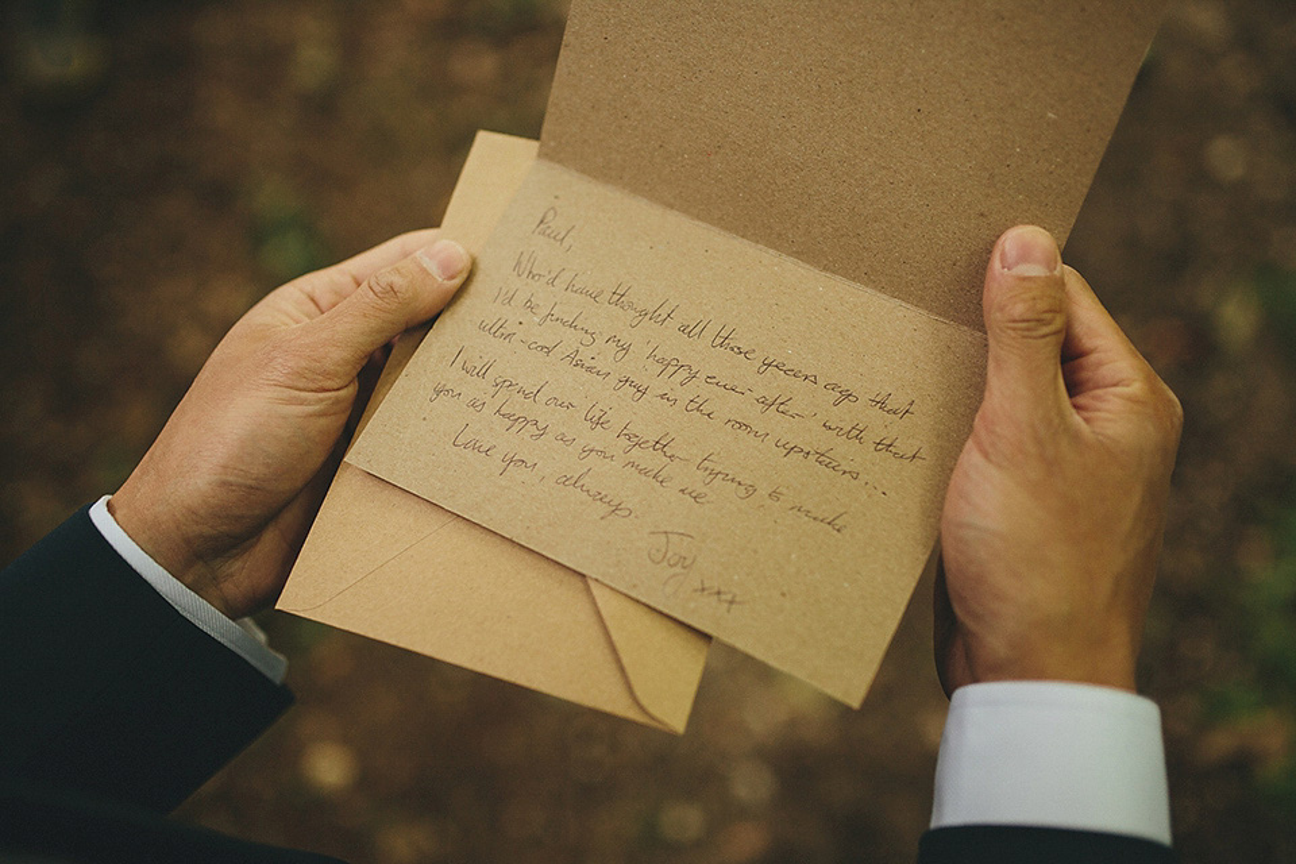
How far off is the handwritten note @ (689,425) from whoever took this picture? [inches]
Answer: 10.2
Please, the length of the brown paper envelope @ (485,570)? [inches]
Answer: 6.3
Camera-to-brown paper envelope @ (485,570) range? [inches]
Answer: 10.3
